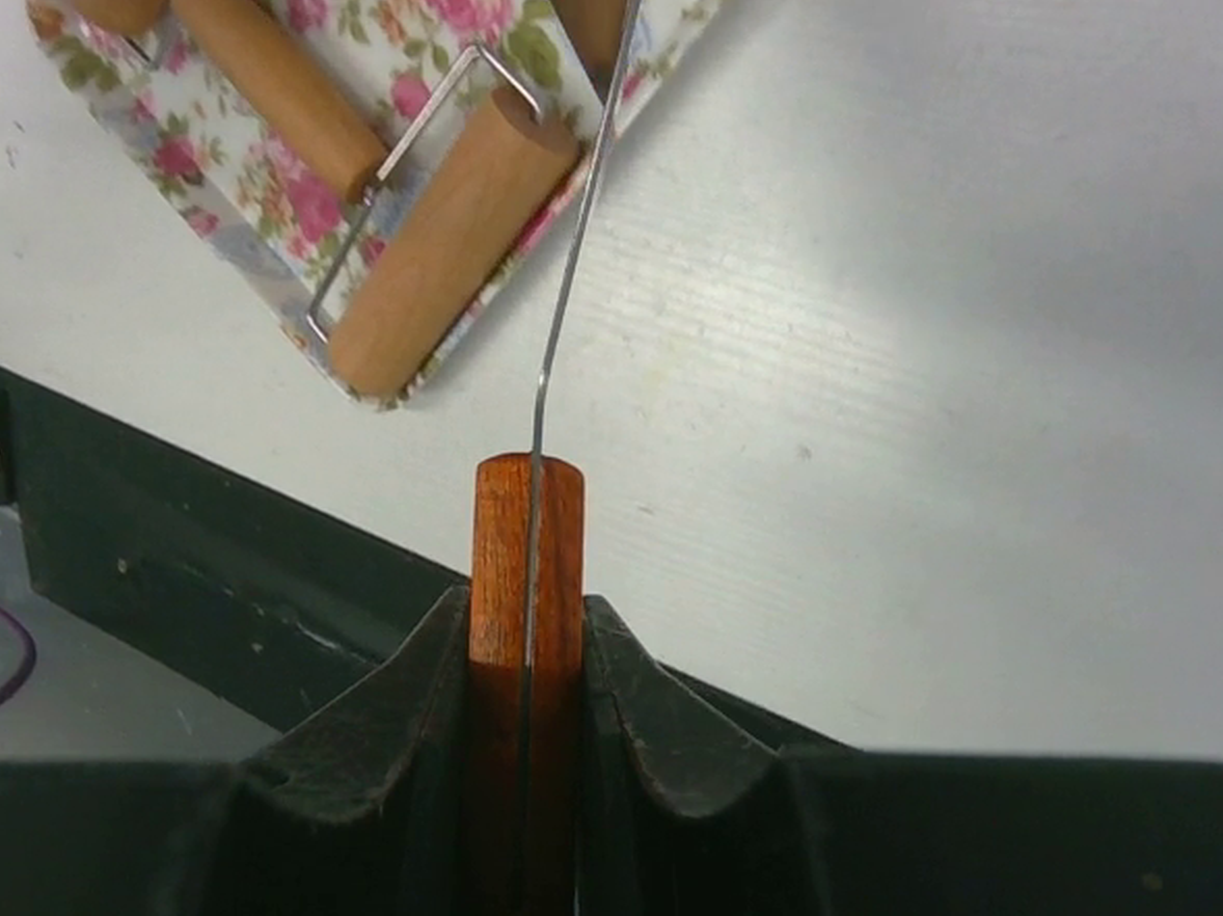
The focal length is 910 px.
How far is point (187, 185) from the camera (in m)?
0.336
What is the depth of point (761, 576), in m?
0.293
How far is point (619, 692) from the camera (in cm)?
9.7
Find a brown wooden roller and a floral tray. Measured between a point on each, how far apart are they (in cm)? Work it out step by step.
Brown wooden roller: pixel (293, 96), depth ≈ 28.3 cm
Floral tray: pixel (258, 206), depth ≈ 33.2 cm
Offset in the image plane ≈ 3.3 cm
Depth offset = 33.2 - 28.3 = 4.9 cm
Total distance = sqrt(offset in the image plane^2 + depth offset^2) = sqrt(3.3^2 + 4.9^2) = 5.9 cm
